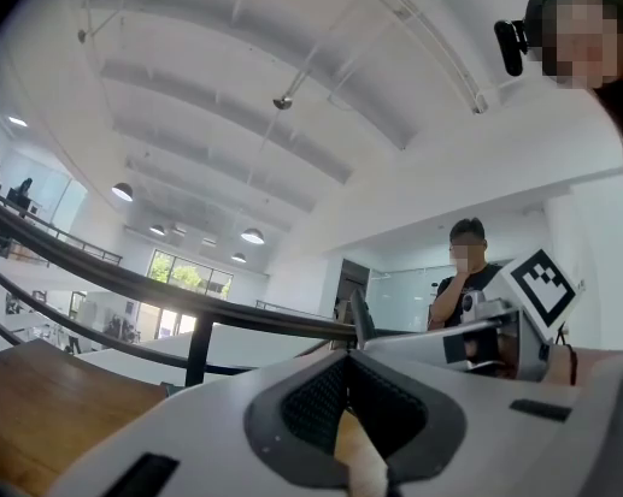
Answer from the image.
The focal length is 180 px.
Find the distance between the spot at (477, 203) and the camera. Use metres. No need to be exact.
1.21m
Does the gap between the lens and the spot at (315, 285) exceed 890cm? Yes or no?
no
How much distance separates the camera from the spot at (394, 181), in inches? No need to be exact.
90in
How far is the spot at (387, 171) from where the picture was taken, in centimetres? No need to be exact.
251cm
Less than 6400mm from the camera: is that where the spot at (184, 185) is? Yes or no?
yes
